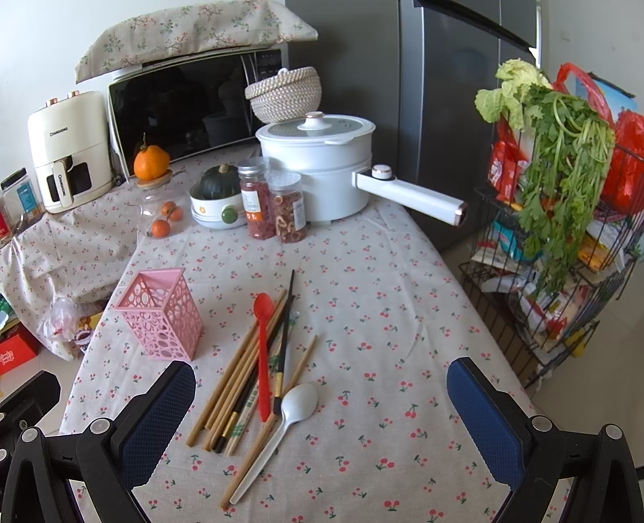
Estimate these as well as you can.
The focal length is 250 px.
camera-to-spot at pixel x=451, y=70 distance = 58.3 cm.
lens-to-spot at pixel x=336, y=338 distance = 37.7 cm.
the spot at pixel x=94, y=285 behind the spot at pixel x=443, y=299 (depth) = 21.2 cm.
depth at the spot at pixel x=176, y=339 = 32.0 cm.
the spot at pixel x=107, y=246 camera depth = 64.4 cm.
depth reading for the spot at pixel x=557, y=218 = 28.4 cm.
